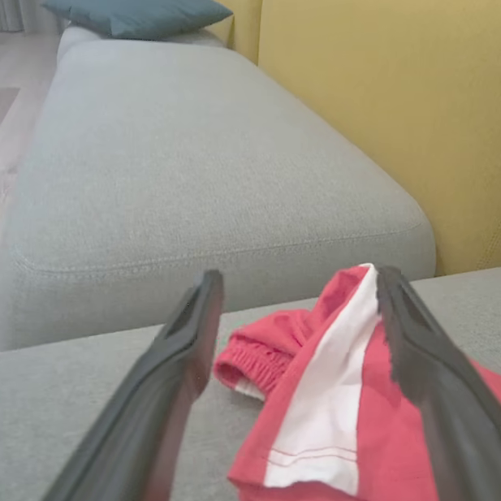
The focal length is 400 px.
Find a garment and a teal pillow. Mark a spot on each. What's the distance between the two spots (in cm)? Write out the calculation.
Garment: pixel (345, 416), depth ~ 19.3 cm
Teal pillow: pixel (135, 7), depth ~ 124.5 cm
Gap across the image ~ 100.4 cm
Depth gap = 124.5 - 19.3 = 105.2 cm
Distance = sqrt(gap across the image**2 + depth gap**2) = sqrt(100.4**2 + 105.2**2) = 145.4 cm
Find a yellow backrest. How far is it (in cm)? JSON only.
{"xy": [468, 98], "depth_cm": 54.5}
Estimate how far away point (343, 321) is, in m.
0.215
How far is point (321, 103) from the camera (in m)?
0.938
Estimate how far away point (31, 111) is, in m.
1.561
